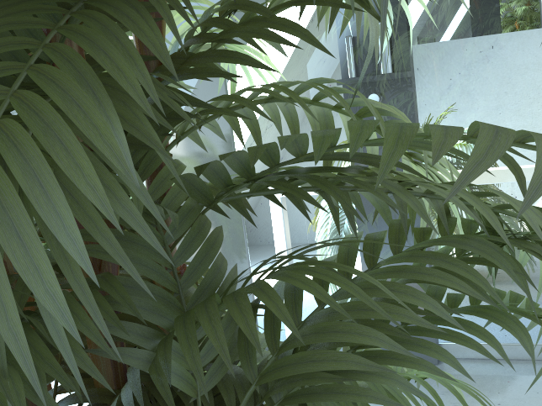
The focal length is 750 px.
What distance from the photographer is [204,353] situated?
1.83ft

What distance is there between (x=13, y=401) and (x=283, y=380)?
0.72ft

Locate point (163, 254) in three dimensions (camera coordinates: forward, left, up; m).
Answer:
(0.40, 0.06, -0.03)

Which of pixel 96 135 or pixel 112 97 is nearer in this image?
pixel 96 135

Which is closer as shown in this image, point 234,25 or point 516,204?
point 516,204

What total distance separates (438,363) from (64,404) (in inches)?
51.1

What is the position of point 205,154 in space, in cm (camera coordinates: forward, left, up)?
(187, 16, 12)

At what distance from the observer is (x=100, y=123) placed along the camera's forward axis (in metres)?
0.36

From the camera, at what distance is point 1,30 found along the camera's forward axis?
40 centimetres

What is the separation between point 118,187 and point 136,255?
0.48 ft

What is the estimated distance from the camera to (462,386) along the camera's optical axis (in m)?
0.70

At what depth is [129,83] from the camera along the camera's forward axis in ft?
1.27

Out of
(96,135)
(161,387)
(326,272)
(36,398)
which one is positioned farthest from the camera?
(161,387)

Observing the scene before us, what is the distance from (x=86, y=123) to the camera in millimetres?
355

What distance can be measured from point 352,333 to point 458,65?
121cm

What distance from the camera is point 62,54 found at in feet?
1.31

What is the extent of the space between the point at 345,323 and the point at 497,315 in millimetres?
155

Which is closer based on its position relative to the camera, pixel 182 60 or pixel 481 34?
pixel 182 60

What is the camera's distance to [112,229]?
0.54 metres

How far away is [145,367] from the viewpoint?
1.69ft

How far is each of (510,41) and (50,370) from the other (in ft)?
4.49

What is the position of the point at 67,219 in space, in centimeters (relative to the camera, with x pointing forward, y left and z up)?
(33, 9, -1)

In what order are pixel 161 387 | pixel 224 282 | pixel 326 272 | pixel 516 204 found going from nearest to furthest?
pixel 326 272
pixel 161 387
pixel 516 204
pixel 224 282
